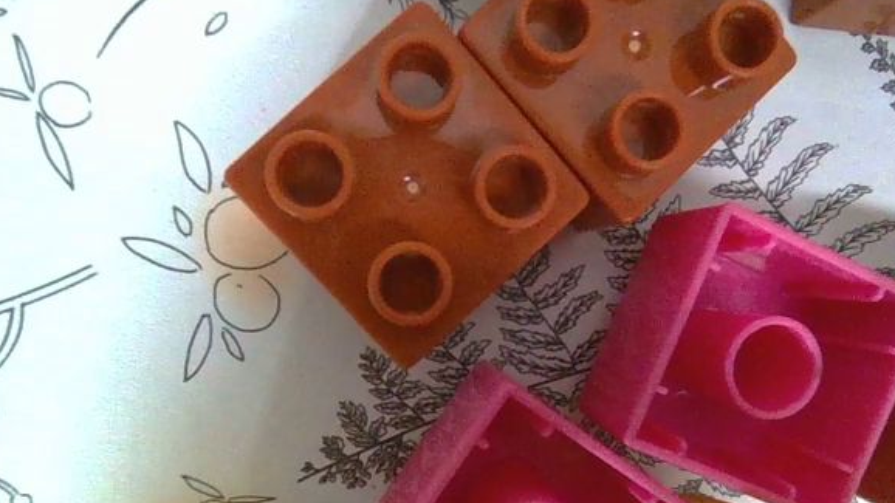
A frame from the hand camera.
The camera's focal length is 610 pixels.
<question>Give your best guess for how wide the small orange-brown studded plastic brick at (412, 188) is.</question>
<answer>30 mm</answer>
<question>What distance is the small orange-brown studded plastic brick at (412, 188) from the camera at?</question>
<answer>Somewhere near 69 mm.</answer>
